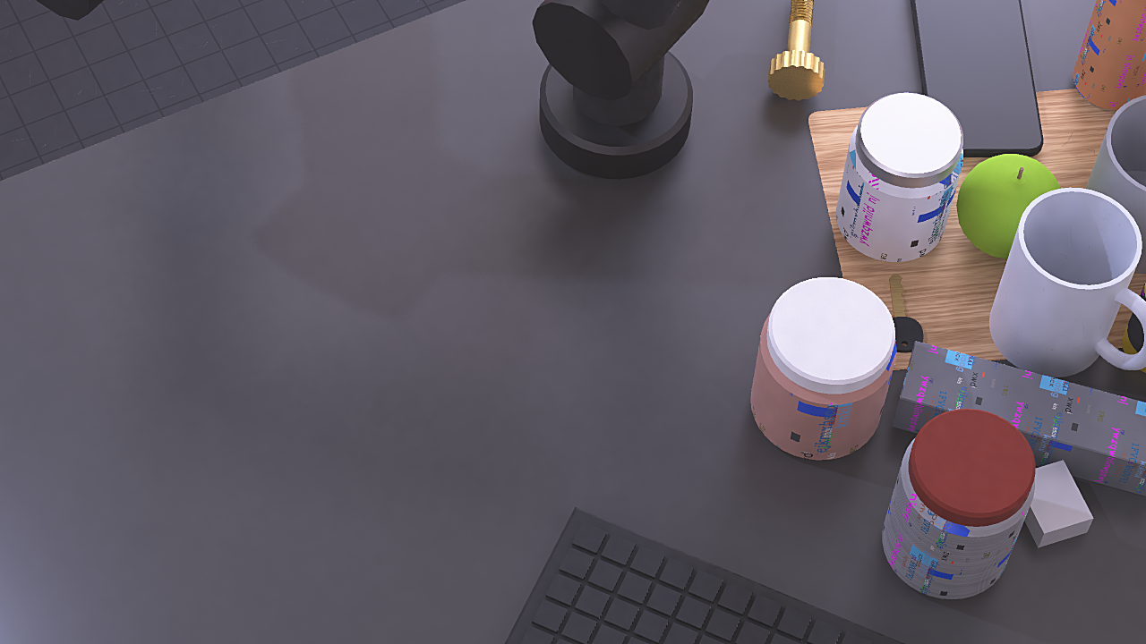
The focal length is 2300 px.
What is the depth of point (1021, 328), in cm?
144.5
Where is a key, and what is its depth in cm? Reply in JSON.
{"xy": [902, 322], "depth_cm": 148.9}
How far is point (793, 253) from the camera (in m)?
1.521
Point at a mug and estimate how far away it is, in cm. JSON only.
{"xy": [1056, 309], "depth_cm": 140.9}
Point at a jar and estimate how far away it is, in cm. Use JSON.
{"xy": [959, 504], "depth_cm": 130.1}
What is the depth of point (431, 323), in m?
1.486
